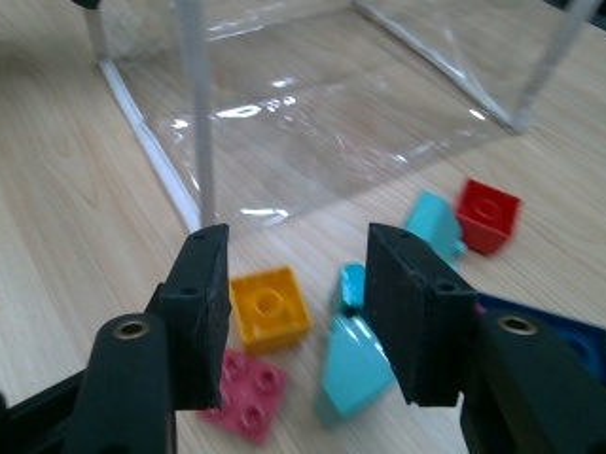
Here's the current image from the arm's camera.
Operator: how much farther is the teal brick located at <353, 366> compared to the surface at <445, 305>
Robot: The depth gap between the surface at <445, 305> and the farther teal brick located at <353, 366> is 8.9 centimeters.
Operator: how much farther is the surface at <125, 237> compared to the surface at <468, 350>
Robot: The depth gap between the surface at <468, 350> and the farther surface at <125, 237> is 14.4 centimeters.
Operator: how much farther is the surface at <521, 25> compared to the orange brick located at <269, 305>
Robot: The depth gap between the orange brick located at <269, 305> and the farther surface at <521, 25> is 21.7 centimeters.
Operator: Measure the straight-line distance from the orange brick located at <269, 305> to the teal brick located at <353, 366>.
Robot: The estimated distance from the teal brick located at <353, 366> to the orange brick located at <269, 305> is 4.7 centimeters.
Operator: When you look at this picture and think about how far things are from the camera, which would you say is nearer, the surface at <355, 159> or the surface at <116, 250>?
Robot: In this photo, of the surface at <355, 159> and the surface at <116, 250>, the one closer to the camera is the surface at <116, 250>.
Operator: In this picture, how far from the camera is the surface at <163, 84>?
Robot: Relative to the camera, the surface at <163, 84> sits at a depth of 29.9 centimeters.
